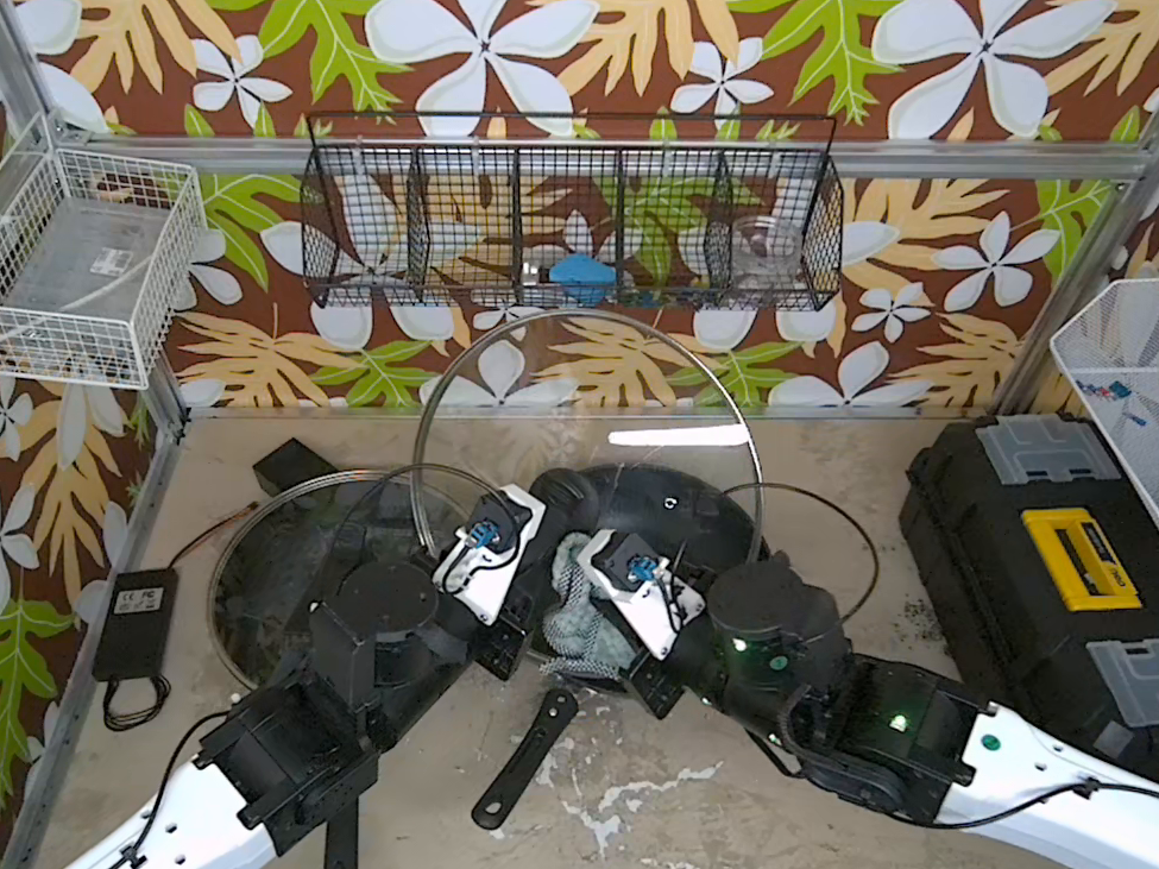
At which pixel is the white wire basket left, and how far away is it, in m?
(79, 266), 0.874 m
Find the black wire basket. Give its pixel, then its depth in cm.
(523, 212), 99.0 cm
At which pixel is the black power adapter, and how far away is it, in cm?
(134, 643), 99.8 cm
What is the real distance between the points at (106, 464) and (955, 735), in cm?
101.9
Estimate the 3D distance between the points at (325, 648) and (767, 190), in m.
0.743
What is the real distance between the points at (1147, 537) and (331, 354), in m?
0.952
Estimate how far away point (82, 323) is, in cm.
77.2
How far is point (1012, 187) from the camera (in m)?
1.001
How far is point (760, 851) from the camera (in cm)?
85.9
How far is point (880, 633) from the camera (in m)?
1.023
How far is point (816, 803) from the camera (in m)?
0.893
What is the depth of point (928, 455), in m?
1.015
